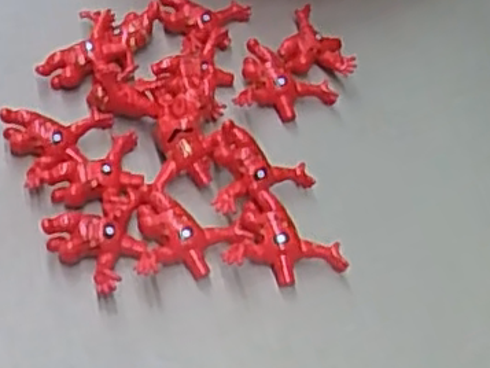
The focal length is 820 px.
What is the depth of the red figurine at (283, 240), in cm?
33.6
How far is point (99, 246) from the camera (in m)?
0.32
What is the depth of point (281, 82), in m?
0.38
